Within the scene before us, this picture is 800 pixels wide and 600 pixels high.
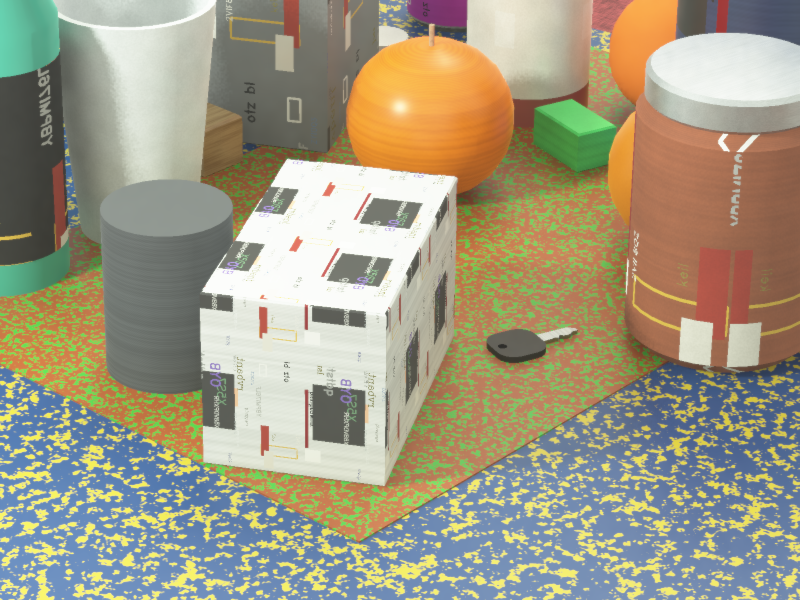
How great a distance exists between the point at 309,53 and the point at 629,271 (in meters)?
0.235

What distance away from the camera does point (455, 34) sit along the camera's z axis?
59.23 inches

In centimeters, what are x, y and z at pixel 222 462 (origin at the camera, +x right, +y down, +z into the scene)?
(-6.9, 6.3, 110.4)

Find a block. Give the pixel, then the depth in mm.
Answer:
[573, 135], 1343 mm

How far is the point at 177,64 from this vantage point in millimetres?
1228

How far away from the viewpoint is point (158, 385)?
1153 mm

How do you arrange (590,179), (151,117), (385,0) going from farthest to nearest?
(385,0), (590,179), (151,117)

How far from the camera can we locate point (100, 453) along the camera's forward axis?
111.4 centimetres

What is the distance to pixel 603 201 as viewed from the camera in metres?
1.322

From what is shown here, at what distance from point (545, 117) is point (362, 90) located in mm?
109

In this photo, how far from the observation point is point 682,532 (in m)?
1.067

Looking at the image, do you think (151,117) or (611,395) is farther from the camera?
(151,117)

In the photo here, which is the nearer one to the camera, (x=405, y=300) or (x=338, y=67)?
(x=405, y=300)

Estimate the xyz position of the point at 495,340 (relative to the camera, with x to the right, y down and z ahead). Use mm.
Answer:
(40, 17, 1193)

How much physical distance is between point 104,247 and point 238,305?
9.6 cm

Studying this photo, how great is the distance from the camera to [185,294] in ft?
3.726

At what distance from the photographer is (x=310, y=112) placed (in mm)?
1358

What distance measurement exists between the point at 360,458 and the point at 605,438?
0.105 metres

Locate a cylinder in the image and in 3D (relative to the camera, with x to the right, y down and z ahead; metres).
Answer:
[160, 279], at (-0.096, -0.008, 1.131)
